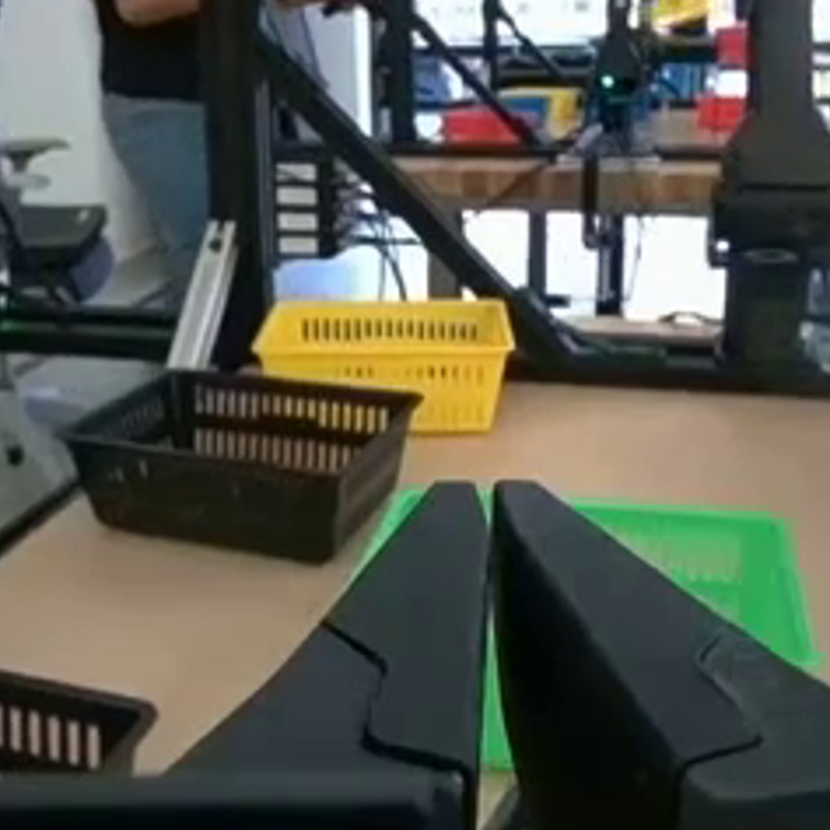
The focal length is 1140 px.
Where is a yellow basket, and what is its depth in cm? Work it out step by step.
Location: (341, 355)
Endpoints: (264, 367), (502, 367)
Size in pixels = 502 - 264 = 238 px
Physical size ≈ 14.9 cm
Distance = focal length * physical size / size in pixels = 1140 * 14.9 / 238 = 71.4 cm
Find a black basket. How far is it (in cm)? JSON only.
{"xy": [246, 429], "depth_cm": 66.5}
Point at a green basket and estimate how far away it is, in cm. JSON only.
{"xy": [723, 551], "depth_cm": 44.2}
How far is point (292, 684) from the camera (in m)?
0.07
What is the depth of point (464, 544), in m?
0.09
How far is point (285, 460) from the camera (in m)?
0.66
